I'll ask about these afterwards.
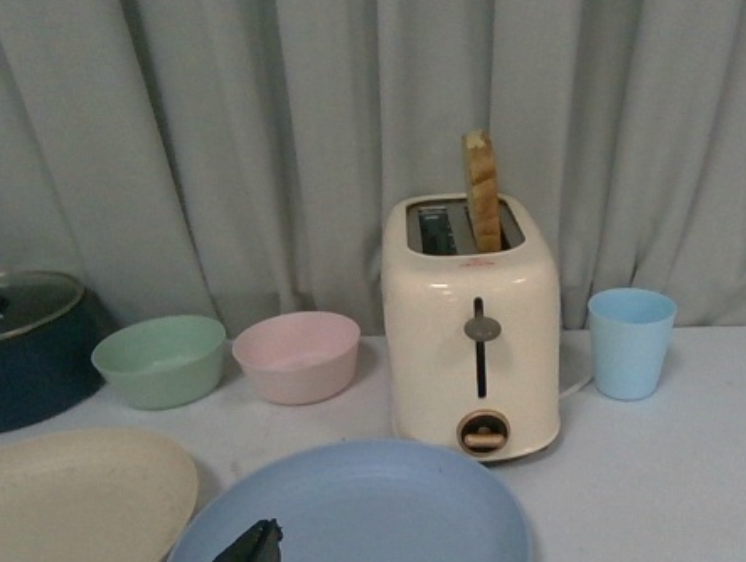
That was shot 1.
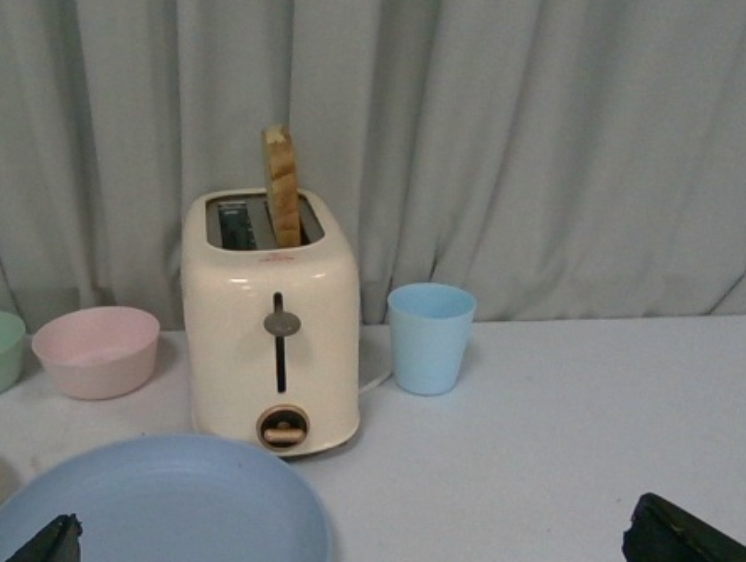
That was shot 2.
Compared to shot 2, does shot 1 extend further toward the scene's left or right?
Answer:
Left.
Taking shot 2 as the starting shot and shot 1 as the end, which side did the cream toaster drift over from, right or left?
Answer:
Left.
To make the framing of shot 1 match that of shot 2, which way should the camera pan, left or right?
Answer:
Right.
